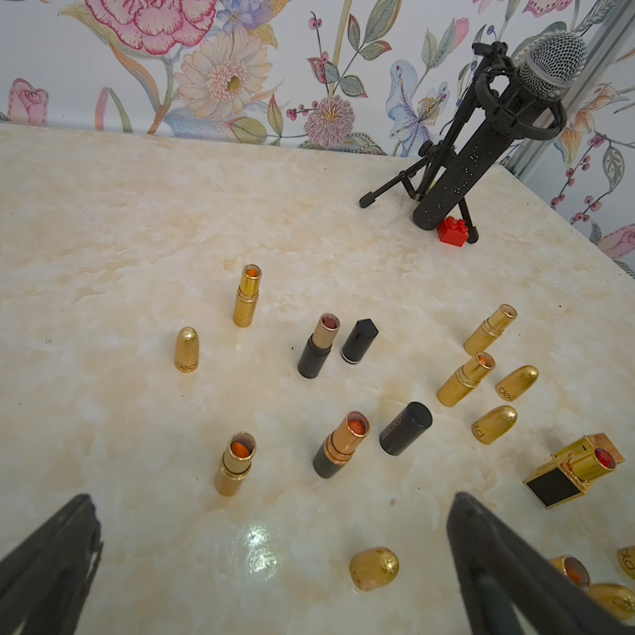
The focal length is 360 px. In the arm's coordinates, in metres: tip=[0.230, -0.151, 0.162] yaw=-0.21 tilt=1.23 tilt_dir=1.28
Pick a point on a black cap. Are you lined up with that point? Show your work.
Black cap: pixel (359, 341)
Going straight down, the gripper lands at: (214, 598)
Offset right in the image ≈ 0.105 m
Offset up in the image ≈ 0.170 m
Image right, in the arm's axes = (cos(yaw), sin(yaw)) = (cos(-0.21), sin(-0.21)) = (0.978, -0.208)
Image up, in the arm's axes = (-sin(yaw), cos(yaw)) = (0.208, 0.978)
Move = offset right * image right + offset up * image up = 0.105 * (0.978, -0.208) + 0.170 * (0.208, 0.978) = (0.138, 0.144) m
New position = tip + move = (0.230, -0.151) + (0.138, 0.144) = (0.368, -0.007) m
Length of the move = sqrt(0.138^2 + 0.144^2) = 0.199 m
Lined up (within 0.02 m)? 0.199 >= 0.02, so no
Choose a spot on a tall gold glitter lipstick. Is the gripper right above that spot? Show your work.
Tall gold glitter lipstick: pixel (252, 272)
Going straight down, the gripper lands at: (214, 598)
Offset right in the image ≈ 0.004 m
Offset up in the image ≈ 0.199 m
Image right, in the arm's axes = (cos(yaw), sin(yaw)) = (cos(-0.21), sin(-0.21)) = (0.978, -0.208)
Image up, in the arm's axes = (-sin(yaw), cos(yaw)) = (0.208, 0.978)
Move = offset right * image right + offset up * image up = 0.004 * (0.978, -0.208) + 0.199 * (0.208, 0.978) = (0.045, 0.194) m
New position = tip + move = (0.230, -0.151) + (0.045, 0.194) = (0.275, 0.043) m
Length of the move = sqrt(0.045^2 + 0.194^2) = 0.199 m
Lined up (within 0.02 m)? 0.199 >= 0.02, so no
